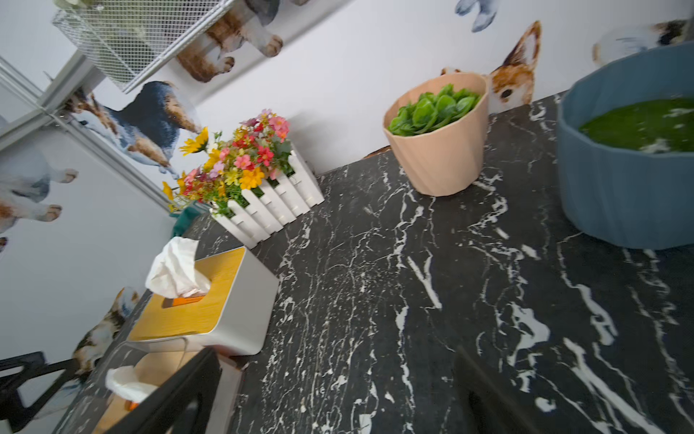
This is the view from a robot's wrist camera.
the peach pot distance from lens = 32.9 centimeters
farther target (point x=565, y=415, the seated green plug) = Not in the image
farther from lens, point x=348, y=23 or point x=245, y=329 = Point x=348, y=23
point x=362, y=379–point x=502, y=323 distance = 16.2 centimeters
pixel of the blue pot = x=619, y=195
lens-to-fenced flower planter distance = 51.6 centimeters
